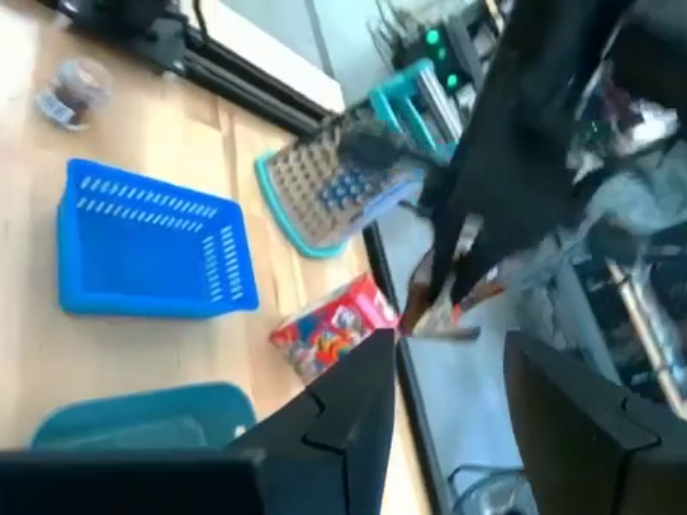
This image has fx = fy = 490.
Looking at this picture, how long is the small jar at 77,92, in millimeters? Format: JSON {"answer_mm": 62}
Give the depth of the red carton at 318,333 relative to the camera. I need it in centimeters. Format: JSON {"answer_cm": 49}
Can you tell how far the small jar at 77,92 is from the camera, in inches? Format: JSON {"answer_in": 16}
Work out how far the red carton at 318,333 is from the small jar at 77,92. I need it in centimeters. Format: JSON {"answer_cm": 29}
